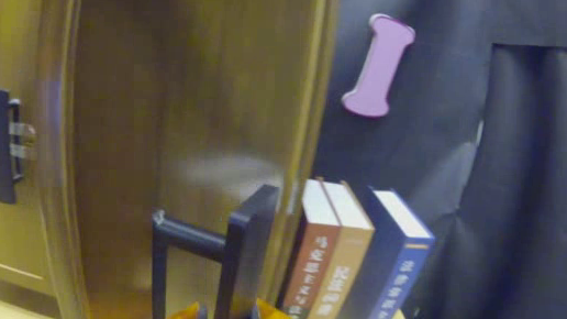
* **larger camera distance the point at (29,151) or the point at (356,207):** the point at (356,207)
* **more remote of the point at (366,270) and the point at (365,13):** the point at (365,13)
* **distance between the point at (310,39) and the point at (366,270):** 369 mm
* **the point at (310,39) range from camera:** 299 mm
